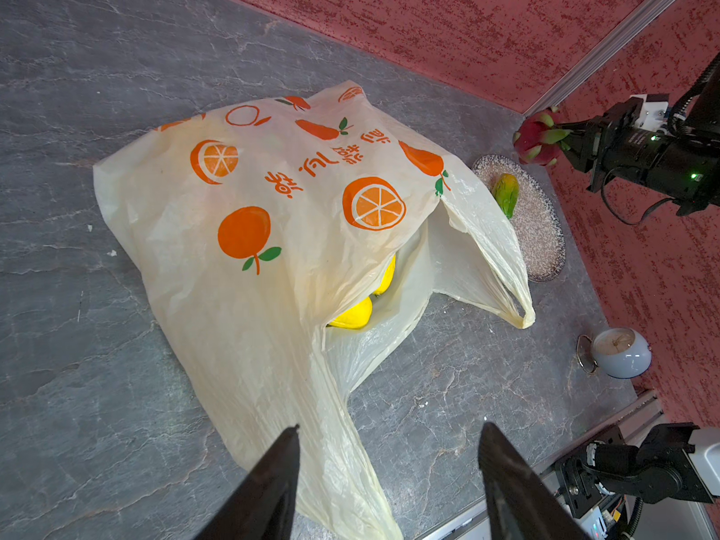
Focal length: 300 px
the plastic bag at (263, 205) side relative to gripper (left/right):
left
TCP approach distance the plastic bag:
17 cm
Tool tip up/down in camera frame to the plastic bag:
up
